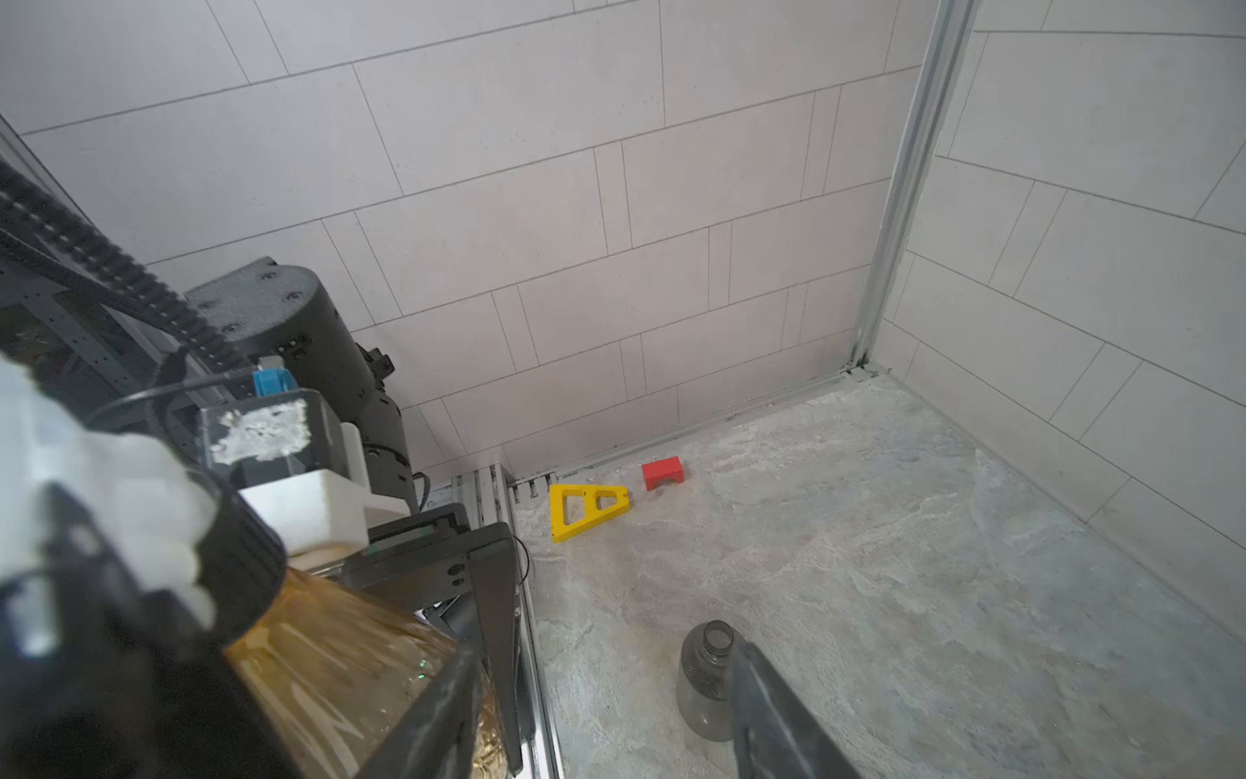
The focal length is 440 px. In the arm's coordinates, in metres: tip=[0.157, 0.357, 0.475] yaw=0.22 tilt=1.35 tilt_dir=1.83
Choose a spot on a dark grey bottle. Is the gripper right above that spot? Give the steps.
Dark grey bottle: pixel (703, 685)
Where the gripper would land: below the image
Gap right in the image ≈ 0.040 m
Gap up in the image ≈ 0.123 m
Image right, in the arm's axes = (cos(yaw), sin(yaw)) = (cos(0.22), sin(0.22)) = (0.976, 0.218)
Image up, in the arm's axes = (-sin(yaw), cos(yaw)) = (-0.218, 0.976)
Move = gap right × image right + gap up × image up = 0.040 × (0.976, 0.218) + 0.123 × (-0.218, 0.976) = (0.012, 0.129) m
New position = tip + move = (0.157, 0.357) + (0.012, 0.129) = (0.169, 0.486) m
Distance to move = √(0.012² + 0.129²) = 0.130 m
Lined up (within 0.02 m)? 0.130 ≥ 0.02, so no
